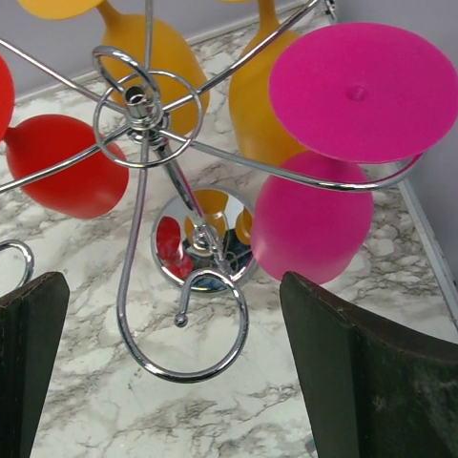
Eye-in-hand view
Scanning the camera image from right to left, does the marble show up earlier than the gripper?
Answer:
No
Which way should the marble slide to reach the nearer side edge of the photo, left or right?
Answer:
Left
